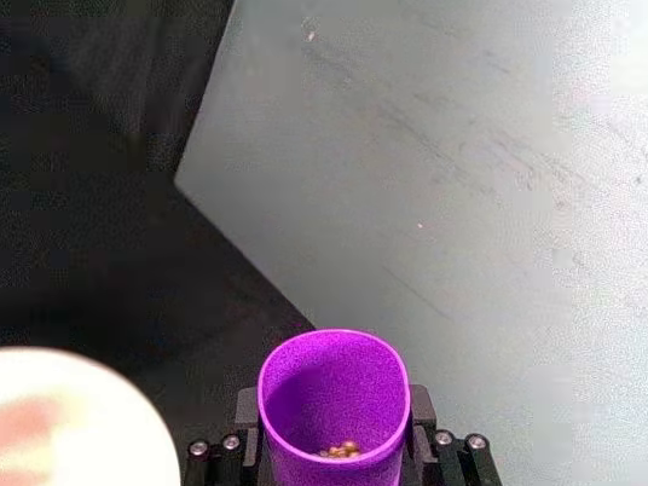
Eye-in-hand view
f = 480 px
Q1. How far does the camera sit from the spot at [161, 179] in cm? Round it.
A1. about 54 centimeters

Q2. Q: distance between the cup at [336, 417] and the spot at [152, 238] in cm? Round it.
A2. about 33 centimeters

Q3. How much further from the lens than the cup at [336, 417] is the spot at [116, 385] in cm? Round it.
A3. about 6 centimeters

